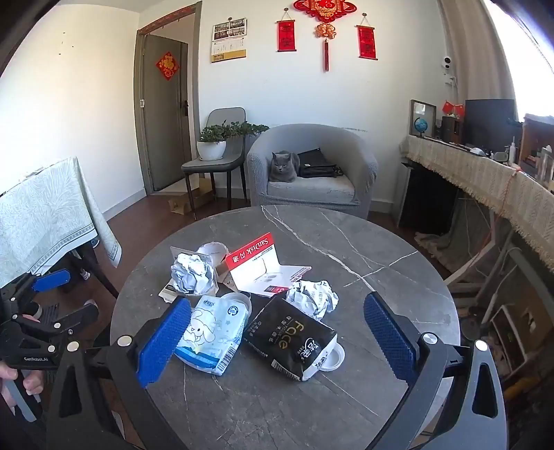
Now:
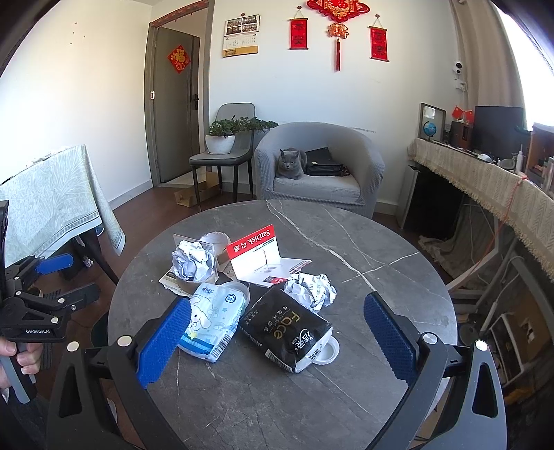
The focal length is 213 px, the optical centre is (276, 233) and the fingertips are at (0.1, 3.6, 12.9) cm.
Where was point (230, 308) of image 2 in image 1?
[233, 321]
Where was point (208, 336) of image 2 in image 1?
[213, 350]
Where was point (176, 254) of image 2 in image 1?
[175, 268]
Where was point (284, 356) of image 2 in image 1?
[290, 366]
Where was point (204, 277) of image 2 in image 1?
[204, 289]
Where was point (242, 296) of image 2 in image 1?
[244, 308]
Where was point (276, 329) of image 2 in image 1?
[281, 339]
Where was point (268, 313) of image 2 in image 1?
[271, 324]
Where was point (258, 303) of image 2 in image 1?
[261, 313]
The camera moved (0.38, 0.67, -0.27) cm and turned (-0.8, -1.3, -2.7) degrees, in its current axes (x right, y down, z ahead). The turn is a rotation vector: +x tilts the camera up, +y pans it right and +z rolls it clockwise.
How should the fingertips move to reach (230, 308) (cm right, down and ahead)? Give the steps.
In image 1: (233, 321)
Lens distortion: small
Corrected for the turn = (233, 321) rotated by (0.8, 1.3, 2.7) degrees = (234, 315)
Parallax in y = 315 - 308 = 7 px, too small to triangulate
Estimated depth ≈ 19.0 cm
Right of the camera ≈ -4.3 cm
Down from the camera ≈ 7.2 cm
From the fingertips = (right, down, depth) - fingertips = (-4.3, 7.2, 19.0) - (0.1, 3.6, 12.9) = (-4.4, 3.6, 6.1) cm
Between the fingers? no
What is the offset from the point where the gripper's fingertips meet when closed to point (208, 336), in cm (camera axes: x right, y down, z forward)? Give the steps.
In image 1: (213, 350)
Lens distortion: too large to triangulate
Estimated depth ≈ 16.9 cm
Right of the camera ≈ -6.1 cm
Down from the camera ≈ 9.4 cm
From the fingertips = (right, down, depth) - fingertips = (-6.1, 9.4, 16.9) - (0.1, 3.6, 12.9) = (-6.2, 5.8, 4.0) cm
Between the fingers? no
